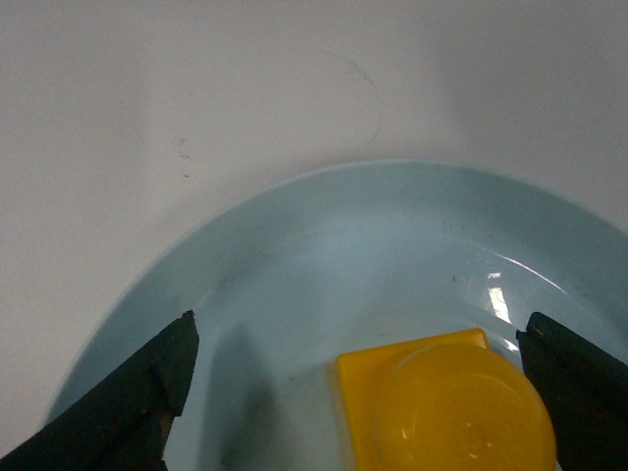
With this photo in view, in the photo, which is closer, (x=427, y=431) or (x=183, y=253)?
(x=427, y=431)

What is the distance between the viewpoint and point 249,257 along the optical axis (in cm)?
11.5

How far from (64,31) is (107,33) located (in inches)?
0.63

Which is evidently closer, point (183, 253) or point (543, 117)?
point (183, 253)

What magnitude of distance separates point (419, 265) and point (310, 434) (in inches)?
2.26

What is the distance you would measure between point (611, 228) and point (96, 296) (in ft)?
0.49

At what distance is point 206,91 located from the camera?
0.15 meters

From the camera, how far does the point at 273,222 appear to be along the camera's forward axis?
0.11 m

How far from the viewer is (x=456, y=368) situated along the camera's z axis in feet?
0.24

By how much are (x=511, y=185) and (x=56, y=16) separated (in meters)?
0.18

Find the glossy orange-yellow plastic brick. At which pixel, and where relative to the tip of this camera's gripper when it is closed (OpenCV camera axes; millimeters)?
(442,406), offset (12, 6, -31)

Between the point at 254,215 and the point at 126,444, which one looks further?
the point at 254,215

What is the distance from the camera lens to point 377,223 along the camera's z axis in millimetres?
123

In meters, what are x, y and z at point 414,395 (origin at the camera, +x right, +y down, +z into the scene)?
(0.017, 0.027, 0.070)

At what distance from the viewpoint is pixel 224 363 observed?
0.11 meters

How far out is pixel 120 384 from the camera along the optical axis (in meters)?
0.07

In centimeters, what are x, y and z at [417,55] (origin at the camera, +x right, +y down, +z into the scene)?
(3.8, -7.6, 15.7)

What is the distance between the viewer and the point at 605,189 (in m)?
0.14
